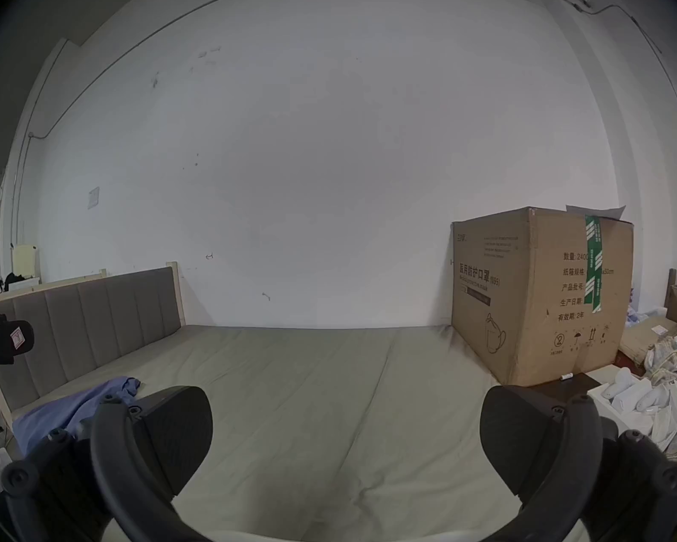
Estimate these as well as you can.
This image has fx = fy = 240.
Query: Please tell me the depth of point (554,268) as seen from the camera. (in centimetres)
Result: Approximately 45.7 centimetres.
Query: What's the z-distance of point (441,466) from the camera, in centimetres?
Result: Approximately 32.6 centimetres.
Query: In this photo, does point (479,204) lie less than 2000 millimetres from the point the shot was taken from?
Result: Yep.
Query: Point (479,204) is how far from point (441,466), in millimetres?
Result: Approximately 1106 millimetres.
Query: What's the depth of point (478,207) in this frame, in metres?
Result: Approximately 1.033 metres.
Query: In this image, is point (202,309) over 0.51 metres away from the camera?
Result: Yep.
